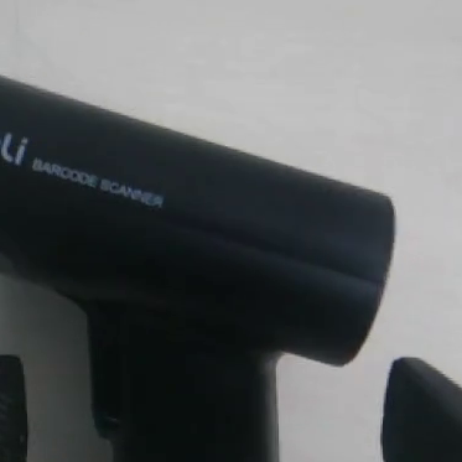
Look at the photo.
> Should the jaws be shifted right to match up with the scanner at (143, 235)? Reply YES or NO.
NO.
